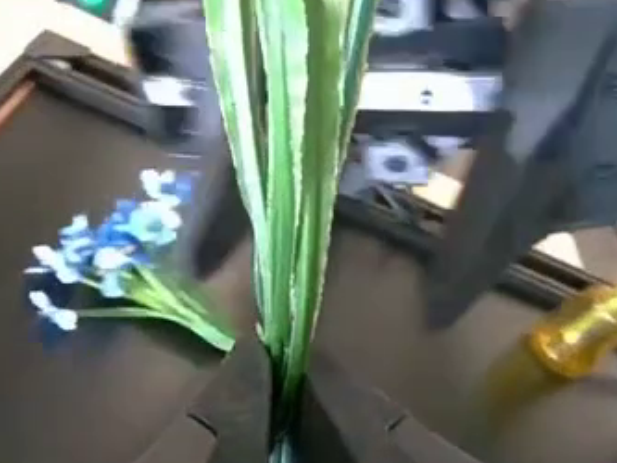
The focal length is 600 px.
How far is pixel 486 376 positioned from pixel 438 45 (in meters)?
0.490

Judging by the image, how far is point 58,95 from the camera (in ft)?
2.011

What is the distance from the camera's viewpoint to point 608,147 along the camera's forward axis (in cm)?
15.6

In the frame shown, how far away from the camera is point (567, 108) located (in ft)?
0.456

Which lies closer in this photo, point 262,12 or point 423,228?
point 262,12

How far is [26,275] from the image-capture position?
0.441 meters

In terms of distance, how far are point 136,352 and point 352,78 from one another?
394 millimetres

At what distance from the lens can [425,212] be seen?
74.0 cm

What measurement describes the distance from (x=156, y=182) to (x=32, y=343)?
0.176 meters

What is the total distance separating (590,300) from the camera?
2.090 feet

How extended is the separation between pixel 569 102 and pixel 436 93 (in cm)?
4.6

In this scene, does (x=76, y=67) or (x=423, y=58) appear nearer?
(x=423, y=58)

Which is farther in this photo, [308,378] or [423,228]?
[423,228]

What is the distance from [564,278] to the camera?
782 mm

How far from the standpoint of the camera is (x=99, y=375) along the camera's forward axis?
1.350 feet

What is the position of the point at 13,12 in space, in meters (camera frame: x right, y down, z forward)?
(-1.142, -0.855, 2.234)

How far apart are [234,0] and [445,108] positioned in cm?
10.8

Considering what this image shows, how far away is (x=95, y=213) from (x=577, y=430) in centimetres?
50.3

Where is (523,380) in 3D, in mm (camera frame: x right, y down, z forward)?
(212, 150, 626)

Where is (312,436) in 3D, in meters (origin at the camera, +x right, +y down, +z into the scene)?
(0.000, 0.028, 0.080)

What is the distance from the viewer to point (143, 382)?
42.5 centimetres

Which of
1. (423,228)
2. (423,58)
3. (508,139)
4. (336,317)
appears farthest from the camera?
(423,228)

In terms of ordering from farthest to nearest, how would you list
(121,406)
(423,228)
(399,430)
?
(423,228), (121,406), (399,430)
